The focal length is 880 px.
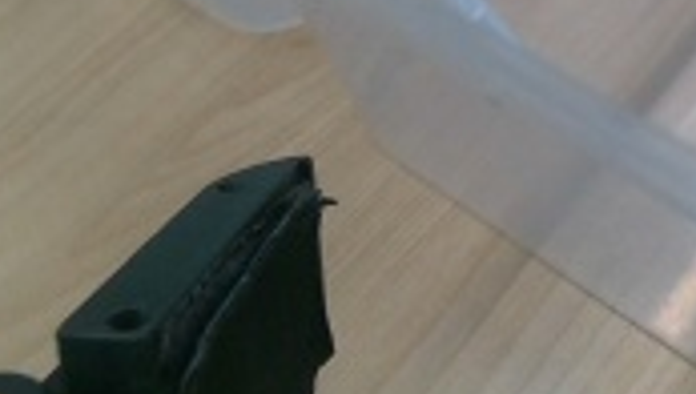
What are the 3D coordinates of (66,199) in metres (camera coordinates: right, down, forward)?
(-0.085, 0.000, 0.299)

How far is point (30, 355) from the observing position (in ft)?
0.901

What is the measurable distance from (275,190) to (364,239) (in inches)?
6.68

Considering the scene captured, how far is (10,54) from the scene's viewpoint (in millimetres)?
340

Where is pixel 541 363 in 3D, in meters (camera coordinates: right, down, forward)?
(0.051, 0.044, 0.225)

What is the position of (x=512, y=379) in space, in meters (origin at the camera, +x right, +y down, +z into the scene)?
(0.043, 0.048, 0.225)

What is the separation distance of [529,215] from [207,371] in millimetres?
169

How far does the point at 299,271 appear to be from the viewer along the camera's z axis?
93 mm

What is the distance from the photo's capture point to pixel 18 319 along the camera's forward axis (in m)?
0.282

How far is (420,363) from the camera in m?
0.235

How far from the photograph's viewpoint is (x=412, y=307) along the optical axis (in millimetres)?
244

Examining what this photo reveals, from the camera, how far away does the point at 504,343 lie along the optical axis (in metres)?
0.231

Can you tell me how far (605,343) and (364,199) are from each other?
0.277 ft

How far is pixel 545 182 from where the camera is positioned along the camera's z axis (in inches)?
8.32

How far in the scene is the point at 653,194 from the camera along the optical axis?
0.139 meters
